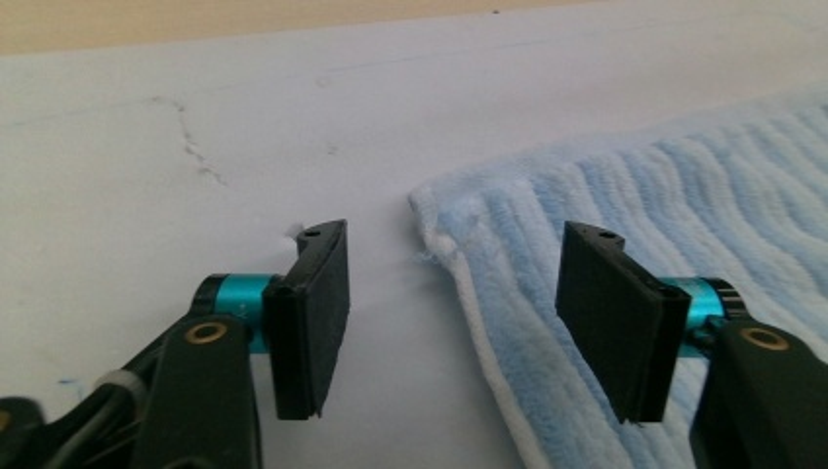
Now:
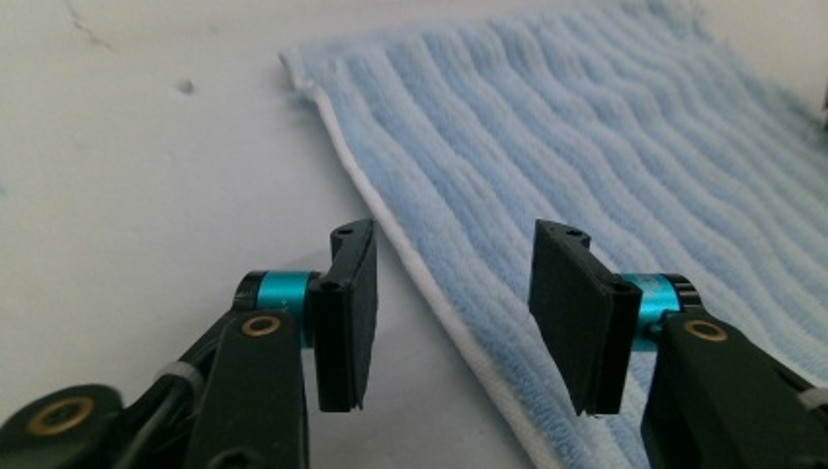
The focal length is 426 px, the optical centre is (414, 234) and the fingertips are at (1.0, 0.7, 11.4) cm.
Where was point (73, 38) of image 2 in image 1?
[181, 166]
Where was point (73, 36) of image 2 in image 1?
[181, 163]
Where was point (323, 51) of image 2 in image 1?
[459, 189]
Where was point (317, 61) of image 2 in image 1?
[452, 203]
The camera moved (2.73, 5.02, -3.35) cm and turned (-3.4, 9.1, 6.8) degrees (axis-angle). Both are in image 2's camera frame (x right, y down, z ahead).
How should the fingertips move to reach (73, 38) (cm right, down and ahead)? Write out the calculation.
In image 1: (181, 166)
Lens distortion: small
Without the rotation = (181, 166) rotated by (3.4, -9.1, -6.8) degrees = (72, 167)
Disparity in y = 167 - 38 = 129 px
Pixels from centre = 167 - 234 = -67 px
Depth = (focal length * move down - pixels from centre * move ahead) / disparity = (426 * 5.02 - (-67) * (-3.35)) / 129 = (2138.52 - 224.45) / 129 = 1914.07 / 129 = 14.8 cm
Right of the camera ≈ -12.0 cm
Down from the camera ≈ -7.0 cm
Offset = (right, down, depth) - fingertips = (-12.0, -7.0, 14.8) - (1.0, 0.7, 11.4) = (-13.0, -7.7, 3.4) cm
Would the fingertips close on that exact spot? no
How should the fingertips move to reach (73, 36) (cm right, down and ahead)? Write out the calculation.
In image 1: (181, 163)
Lens distortion: small
Without the rotation = (181, 163) rotated by (3.4, -9.1, -6.8) degrees = (71, 163)
Disparity in y = 163 - 36 = 127 px
Pixels from centre = 163 - 234 = -71 px
Depth = (focal length * move down - pixels from centre * move ahead) / disparity = (426 * 5.02 - (-71) * (-3.35)) / 127 = (2138.52 - 237.85) / 127 = 1900.67 / 127 = 15.0 cm
Right of the camera ≈ -12.2 cm
Down from the camera ≈ -7.1 cm
Offset = (right, down, depth) - fingertips = (-12.2, -7.1, 15.0) - (1.0, 0.7, 11.4) = (-13.2, -7.8, 3.6) cm
Would the fingertips close on that exact spot? no
